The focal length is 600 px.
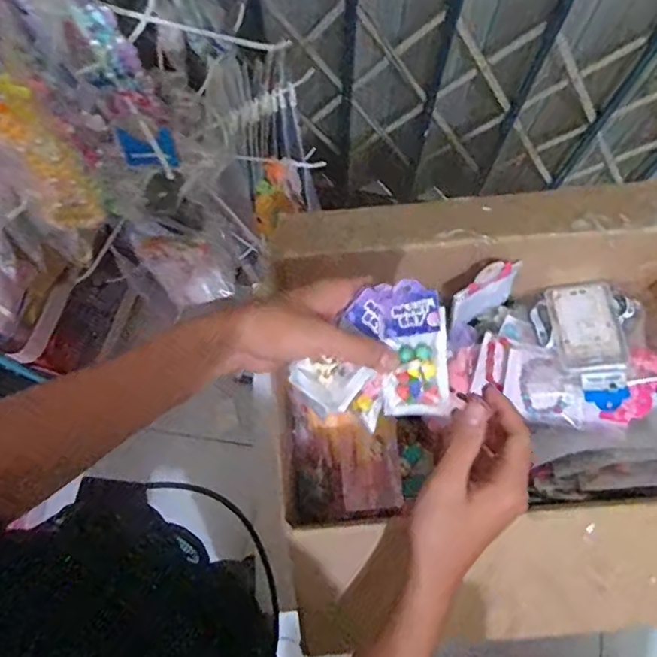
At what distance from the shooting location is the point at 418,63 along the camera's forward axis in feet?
3.40

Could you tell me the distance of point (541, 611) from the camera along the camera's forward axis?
0.51 metres

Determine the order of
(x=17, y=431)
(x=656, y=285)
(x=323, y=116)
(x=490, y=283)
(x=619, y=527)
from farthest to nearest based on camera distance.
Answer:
(x=323, y=116), (x=656, y=285), (x=490, y=283), (x=619, y=527), (x=17, y=431)

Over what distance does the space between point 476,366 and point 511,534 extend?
0.701 feet

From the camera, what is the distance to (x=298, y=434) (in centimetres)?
61.5

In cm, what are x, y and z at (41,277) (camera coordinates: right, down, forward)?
(-50.1, -9.0, 104.3)

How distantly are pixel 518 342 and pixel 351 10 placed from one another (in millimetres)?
618

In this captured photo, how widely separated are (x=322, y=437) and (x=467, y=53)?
73.6 centimetres

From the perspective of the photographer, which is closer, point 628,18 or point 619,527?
point 619,527

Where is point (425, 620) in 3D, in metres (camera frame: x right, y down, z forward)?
(0.067, 0.201, 0.410)

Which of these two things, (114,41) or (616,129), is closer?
(114,41)

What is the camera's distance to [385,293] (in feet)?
1.47

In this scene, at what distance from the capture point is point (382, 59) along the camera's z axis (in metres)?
1.05

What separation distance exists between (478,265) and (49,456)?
0.42m

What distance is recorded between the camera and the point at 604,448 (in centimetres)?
60.3

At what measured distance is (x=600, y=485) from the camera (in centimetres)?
63.7

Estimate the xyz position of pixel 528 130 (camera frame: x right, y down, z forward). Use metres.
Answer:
(0.394, -0.391, 1.179)

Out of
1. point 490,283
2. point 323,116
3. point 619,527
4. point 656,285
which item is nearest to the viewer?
point 619,527

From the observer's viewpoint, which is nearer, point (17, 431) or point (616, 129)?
point (17, 431)

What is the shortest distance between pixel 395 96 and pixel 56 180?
872 millimetres

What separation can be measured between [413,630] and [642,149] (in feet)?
3.68

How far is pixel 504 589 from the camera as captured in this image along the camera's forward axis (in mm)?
507

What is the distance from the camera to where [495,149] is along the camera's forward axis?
4.039 feet
